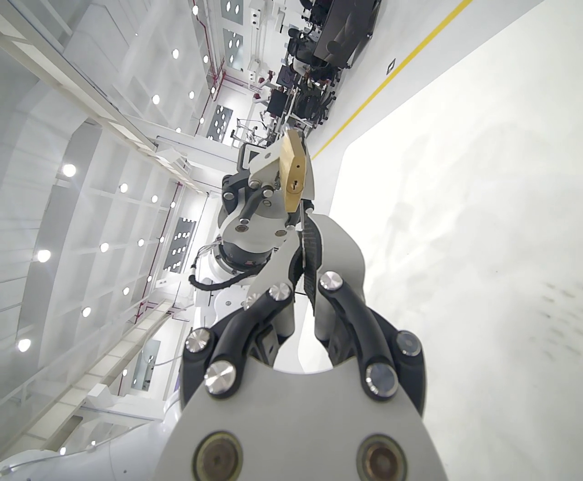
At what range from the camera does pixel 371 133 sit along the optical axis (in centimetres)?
50.0

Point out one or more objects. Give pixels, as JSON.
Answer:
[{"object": "keyhole", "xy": [294, 185]}, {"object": "key", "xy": [302, 212]}]

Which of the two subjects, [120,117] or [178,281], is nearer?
[120,117]

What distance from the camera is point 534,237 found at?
0.527 ft

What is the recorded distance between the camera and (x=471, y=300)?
19.8 centimetres

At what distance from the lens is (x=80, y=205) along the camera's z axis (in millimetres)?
3660

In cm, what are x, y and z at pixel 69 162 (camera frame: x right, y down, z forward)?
(-368.4, -112.5, 328.2)

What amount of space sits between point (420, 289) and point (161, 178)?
6889 millimetres

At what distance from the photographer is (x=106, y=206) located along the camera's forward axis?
4.273 m

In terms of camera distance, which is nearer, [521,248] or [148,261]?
[521,248]

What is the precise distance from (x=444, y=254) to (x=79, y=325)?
6.341 m

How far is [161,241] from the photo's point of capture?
6401 millimetres

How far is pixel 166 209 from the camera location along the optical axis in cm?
635.9

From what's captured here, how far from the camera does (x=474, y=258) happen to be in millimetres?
205

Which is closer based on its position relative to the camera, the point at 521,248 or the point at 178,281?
the point at 521,248

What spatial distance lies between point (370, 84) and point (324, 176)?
1253 millimetres

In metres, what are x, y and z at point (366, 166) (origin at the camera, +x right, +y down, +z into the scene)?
(0.162, -0.141, 0.480)

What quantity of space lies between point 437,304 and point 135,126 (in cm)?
561.6
